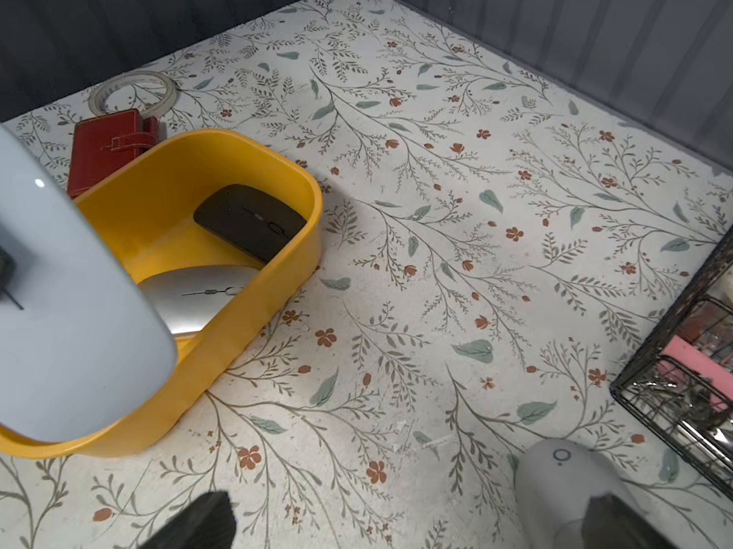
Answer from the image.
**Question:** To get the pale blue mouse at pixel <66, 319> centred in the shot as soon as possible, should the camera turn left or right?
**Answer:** Left.

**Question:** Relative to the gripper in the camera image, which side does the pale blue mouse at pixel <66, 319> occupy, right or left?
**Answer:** Left.

